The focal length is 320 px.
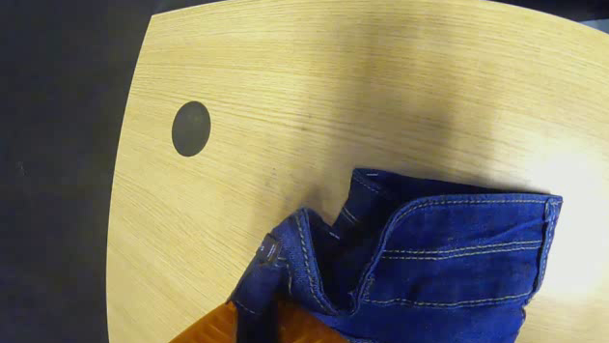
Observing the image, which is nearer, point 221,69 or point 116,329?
point 221,69

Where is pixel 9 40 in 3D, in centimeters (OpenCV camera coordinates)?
(-26.2, -14.2, 15.6)

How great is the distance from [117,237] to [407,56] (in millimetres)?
392

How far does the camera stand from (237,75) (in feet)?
0.789

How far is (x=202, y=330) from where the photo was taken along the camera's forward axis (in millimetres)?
98

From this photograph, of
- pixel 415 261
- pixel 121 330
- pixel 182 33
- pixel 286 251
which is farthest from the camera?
pixel 121 330

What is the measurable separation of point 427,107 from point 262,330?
0.515ft

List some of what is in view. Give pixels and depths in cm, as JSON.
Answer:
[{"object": "table", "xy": [401, 74], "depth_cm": 17.6}, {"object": "jeans", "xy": [440, 277], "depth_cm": 14.8}]

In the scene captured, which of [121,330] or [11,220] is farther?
[121,330]

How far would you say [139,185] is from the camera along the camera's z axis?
30.9cm

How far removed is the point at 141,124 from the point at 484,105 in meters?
0.331

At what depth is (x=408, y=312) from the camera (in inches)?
5.98

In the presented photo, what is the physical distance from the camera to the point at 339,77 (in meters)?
0.197

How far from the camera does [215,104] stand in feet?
0.829

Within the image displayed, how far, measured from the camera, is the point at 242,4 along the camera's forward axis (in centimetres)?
24.4

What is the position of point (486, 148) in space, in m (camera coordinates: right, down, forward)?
(0.104, -0.014, 0.151)

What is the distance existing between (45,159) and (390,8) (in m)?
0.356

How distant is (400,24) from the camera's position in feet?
0.574
